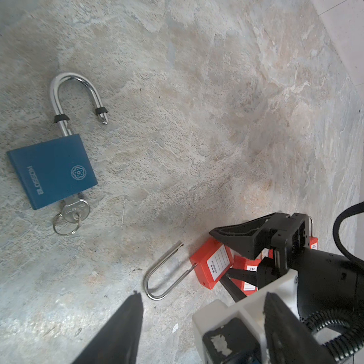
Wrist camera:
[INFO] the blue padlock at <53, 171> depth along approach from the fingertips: 3 inches
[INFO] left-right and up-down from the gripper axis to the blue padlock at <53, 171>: 4 inches to the left, 1 inch up
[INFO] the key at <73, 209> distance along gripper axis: 3 inches
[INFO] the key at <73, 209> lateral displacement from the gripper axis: 4 inches to the left
